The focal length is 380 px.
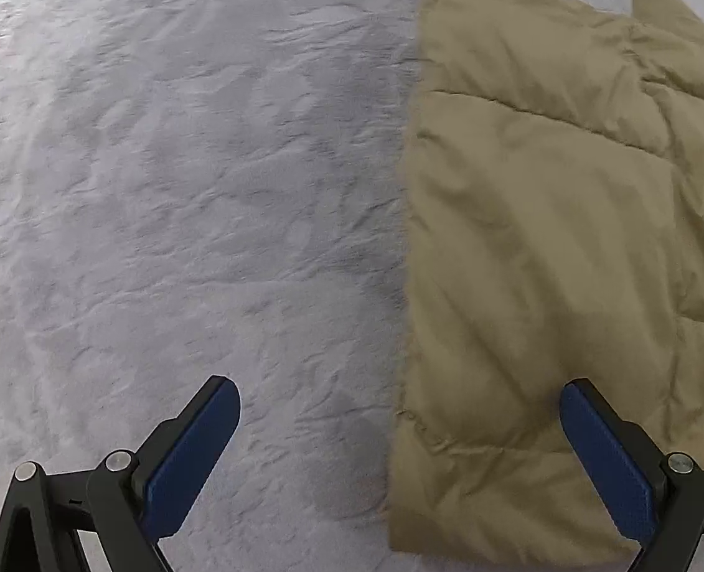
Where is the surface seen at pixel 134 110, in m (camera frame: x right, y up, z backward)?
(-0.160, 0.121, -0.223)

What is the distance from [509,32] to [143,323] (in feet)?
0.875

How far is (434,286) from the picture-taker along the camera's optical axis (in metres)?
0.163

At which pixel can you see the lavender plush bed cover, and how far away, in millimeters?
[157, 168], 218 millimeters

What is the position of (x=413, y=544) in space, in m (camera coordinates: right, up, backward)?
(0.028, -0.137, -0.169)

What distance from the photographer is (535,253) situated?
15.2cm

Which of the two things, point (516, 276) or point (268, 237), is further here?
point (268, 237)

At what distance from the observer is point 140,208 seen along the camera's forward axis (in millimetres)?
215

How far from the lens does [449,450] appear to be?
161mm

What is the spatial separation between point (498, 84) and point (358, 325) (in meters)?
0.147

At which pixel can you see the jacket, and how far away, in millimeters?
[610,249], 149 millimeters

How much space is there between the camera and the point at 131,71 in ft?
0.742

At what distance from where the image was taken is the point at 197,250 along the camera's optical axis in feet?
0.697

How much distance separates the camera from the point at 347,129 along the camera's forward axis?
0.721ft

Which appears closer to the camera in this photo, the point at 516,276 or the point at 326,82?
the point at 516,276

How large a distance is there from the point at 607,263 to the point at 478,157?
0.257 ft

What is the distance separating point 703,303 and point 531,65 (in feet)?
0.548

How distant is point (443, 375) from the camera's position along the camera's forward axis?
16.1 cm
